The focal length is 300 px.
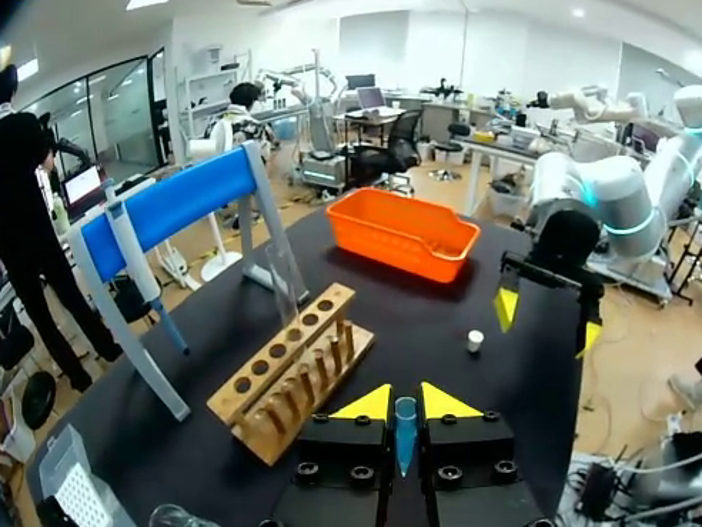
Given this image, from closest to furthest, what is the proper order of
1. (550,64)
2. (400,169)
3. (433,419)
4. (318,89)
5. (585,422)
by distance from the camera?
1. (433,419)
2. (585,422)
3. (400,169)
4. (318,89)
5. (550,64)

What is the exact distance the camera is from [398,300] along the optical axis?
0.52 meters

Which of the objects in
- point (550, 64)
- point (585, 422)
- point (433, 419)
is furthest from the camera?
point (550, 64)

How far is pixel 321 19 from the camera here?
4.63 meters

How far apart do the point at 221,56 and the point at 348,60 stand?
2610mm

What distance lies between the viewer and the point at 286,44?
440.8cm

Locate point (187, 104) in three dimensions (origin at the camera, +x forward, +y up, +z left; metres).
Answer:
(3.436, 2.217, 2.426)

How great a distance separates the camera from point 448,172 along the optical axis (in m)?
3.14

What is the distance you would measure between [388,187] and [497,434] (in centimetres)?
273.3

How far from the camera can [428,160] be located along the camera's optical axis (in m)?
3.55

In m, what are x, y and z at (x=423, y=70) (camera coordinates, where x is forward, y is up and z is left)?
(4.417, 3.389, -1.105)

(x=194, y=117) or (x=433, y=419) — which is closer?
(x=433, y=419)

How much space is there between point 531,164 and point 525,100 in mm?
3425

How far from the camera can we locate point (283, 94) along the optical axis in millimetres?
3365

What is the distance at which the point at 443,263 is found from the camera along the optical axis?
20.13 inches

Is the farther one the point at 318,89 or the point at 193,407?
the point at 318,89

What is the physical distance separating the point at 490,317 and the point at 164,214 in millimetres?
512

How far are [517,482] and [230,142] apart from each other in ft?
5.72

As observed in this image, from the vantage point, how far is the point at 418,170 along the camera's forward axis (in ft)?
10.60

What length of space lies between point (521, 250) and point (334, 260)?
1.393ft

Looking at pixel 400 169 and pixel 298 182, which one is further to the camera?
pixel 298 182

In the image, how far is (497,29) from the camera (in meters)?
3.29

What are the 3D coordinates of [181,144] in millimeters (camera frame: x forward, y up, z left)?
(3946, 1819, 2710)
